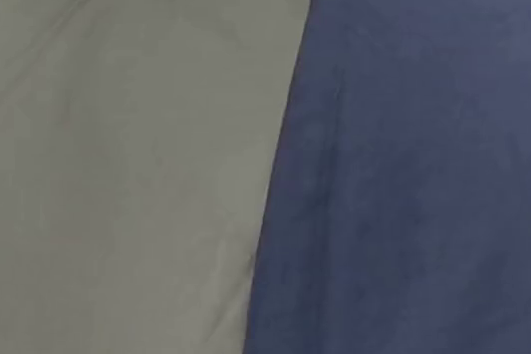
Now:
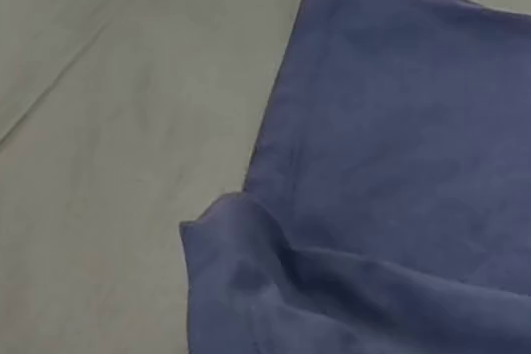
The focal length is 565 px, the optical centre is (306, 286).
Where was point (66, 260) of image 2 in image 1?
[171, 44]
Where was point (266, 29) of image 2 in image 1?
out of view
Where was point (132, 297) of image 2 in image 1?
[232, 59]
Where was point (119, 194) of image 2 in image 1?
[209, 7]
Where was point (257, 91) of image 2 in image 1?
out of view
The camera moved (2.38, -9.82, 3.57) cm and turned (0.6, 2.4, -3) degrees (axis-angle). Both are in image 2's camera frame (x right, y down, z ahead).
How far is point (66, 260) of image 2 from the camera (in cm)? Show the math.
In image 1: (171, 44)
Lens distortion: too large to triangulate
Depth by eye ≈ 19.3 cm
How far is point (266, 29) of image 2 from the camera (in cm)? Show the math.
In image 1: out of view, so can't triangulate
Depth by eye ≈ 28.7 cm
